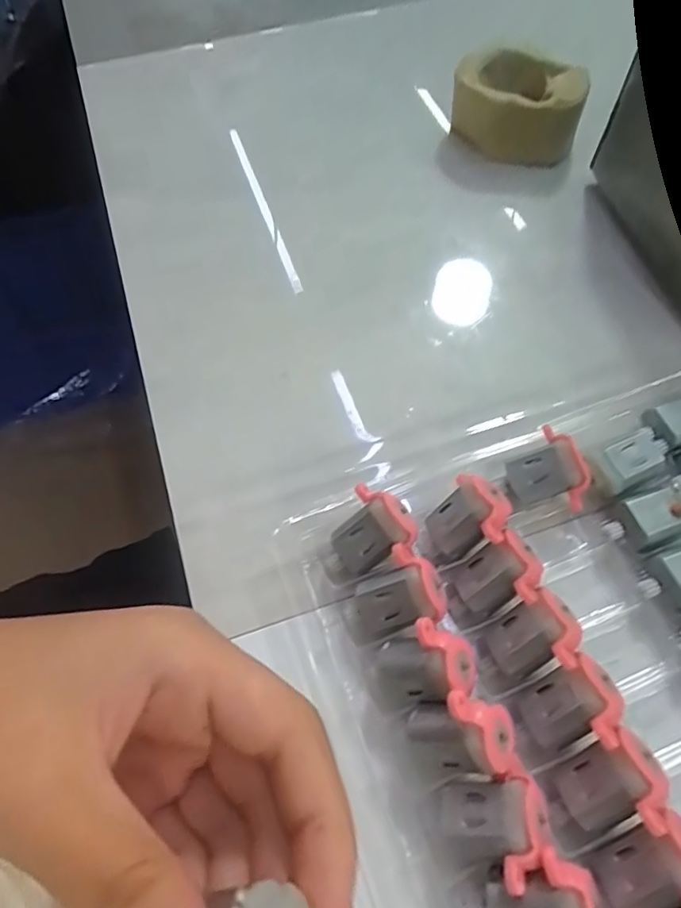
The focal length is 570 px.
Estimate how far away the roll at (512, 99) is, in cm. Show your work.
Edges: (452, 106), (584, 106)
True size: about 7.8 cm
Size in pixels = 584 - 452 = 132 px
Depth = focal length * true size / size in pixels = 570 * 7.8 / 132 = 33.7 cm
